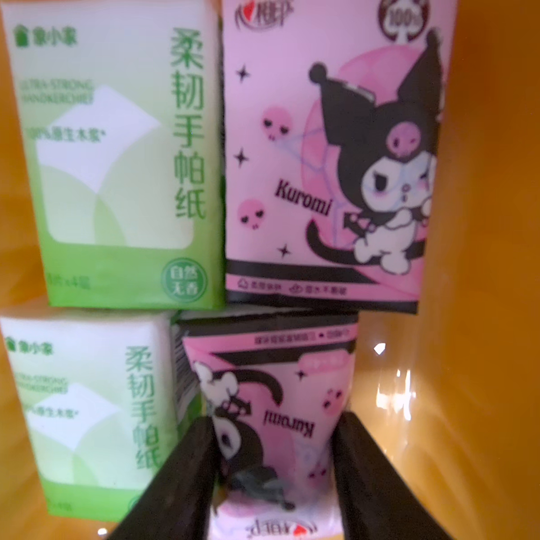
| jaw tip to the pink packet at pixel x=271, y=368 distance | 34 mm |
